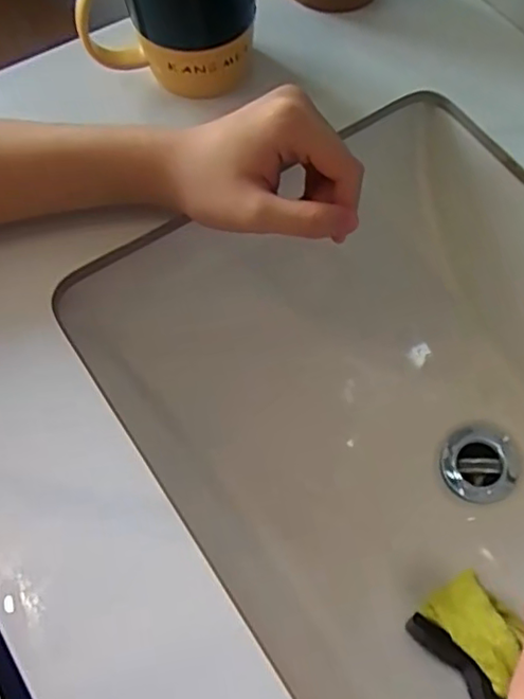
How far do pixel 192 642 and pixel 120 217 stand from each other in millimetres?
239

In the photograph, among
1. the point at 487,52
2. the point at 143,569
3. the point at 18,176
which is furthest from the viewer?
the point at 487,52

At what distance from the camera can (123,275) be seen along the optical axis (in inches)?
15.50

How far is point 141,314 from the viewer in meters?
0.397

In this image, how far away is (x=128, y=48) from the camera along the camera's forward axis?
425mm

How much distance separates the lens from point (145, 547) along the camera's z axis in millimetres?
325

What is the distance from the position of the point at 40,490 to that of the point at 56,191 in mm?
172

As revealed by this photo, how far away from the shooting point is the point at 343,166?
341 millimetres

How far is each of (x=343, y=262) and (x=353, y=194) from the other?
83 mm

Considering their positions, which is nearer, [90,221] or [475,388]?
[90,221]

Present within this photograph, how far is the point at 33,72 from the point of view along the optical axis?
1.528 feet

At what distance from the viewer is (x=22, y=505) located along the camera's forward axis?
1.110 feet

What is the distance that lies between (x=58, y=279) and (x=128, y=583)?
178 millimetres

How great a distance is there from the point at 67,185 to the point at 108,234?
0.117 feet

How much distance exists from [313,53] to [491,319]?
0.250 metres

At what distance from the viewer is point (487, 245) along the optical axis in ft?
1.617

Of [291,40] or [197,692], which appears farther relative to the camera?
[291,40]

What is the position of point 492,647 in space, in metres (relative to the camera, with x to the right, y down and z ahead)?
(0.135, 0.174, 0.366)

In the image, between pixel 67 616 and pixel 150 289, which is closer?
pixel 67 616

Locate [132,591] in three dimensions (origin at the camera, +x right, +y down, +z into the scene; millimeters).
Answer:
(-61, 115, 314)

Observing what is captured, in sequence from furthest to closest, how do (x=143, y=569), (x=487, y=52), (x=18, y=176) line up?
(x=487, y=52) > (x=18, y=176) > (x=143, y=569)

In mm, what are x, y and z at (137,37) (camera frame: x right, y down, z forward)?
(-82, -207, 426)

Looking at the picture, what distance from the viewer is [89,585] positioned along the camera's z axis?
31.7cm
